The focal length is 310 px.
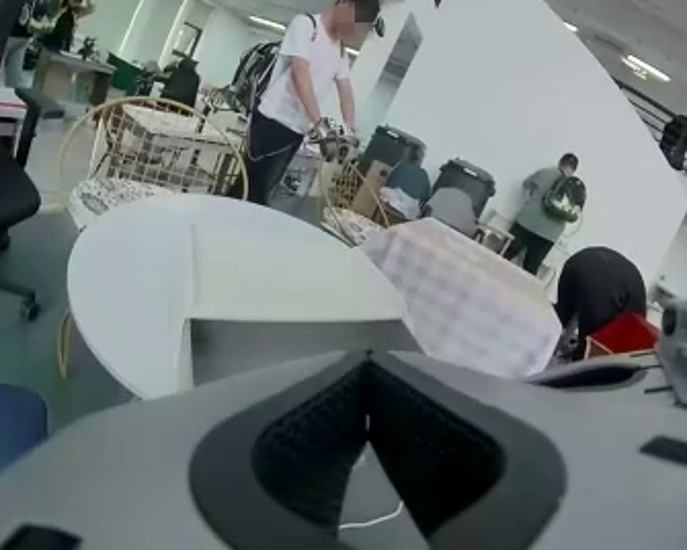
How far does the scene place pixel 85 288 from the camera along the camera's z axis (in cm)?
27.9

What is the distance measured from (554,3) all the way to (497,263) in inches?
312.80

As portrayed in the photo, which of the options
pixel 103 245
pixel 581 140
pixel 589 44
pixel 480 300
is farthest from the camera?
pixel 589 44

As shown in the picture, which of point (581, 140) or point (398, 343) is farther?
point (581, 140)

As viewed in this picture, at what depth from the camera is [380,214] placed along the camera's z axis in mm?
2731

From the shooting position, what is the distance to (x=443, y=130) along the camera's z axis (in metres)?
3.29

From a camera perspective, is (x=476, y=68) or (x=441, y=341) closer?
(x=441, y=341)

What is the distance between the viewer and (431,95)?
324.1cm

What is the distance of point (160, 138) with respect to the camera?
1447 millimetres

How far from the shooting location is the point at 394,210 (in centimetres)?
252.5

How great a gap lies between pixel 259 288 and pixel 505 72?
4.00m

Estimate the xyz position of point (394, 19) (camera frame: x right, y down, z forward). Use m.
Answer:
(0.505, -2.633, 2.481)

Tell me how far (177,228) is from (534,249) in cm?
357.9

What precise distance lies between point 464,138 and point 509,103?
701mm

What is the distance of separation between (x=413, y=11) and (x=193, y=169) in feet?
9.32

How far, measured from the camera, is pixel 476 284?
91.3 cm

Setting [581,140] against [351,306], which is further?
[581,140]

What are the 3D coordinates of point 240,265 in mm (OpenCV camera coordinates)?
(-106, -7, 318)

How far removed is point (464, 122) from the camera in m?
3.18

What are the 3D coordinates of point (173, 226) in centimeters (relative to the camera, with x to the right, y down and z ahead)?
(-26.4, -6.6, 44.8)

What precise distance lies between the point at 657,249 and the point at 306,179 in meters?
4.37

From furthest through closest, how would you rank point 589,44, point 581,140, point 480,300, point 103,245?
1. point 589,44
2. point 581,140
3. point 480,300
4. point 103,245

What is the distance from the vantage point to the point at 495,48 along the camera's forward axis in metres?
2.80
